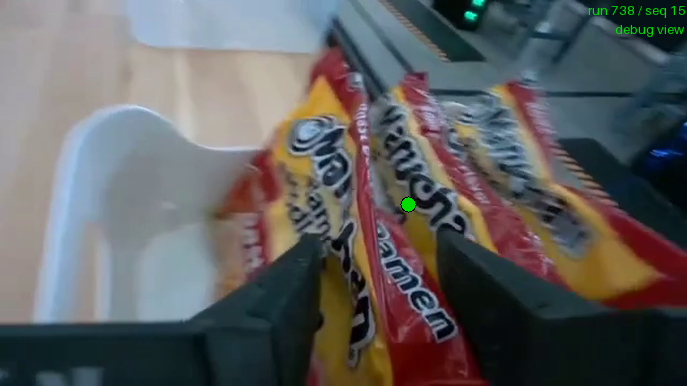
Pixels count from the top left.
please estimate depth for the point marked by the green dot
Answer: around 118 millimetres
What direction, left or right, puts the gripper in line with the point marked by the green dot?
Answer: right
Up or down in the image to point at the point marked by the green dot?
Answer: up
